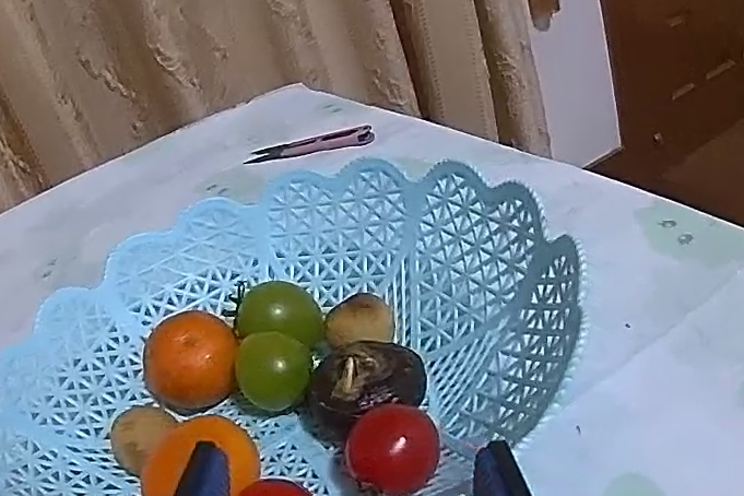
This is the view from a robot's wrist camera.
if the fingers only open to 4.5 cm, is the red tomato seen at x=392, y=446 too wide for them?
no

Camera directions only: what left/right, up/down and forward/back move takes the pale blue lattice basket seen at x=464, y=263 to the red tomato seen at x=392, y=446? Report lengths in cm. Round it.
left by 3 / down by 6 / back by 6

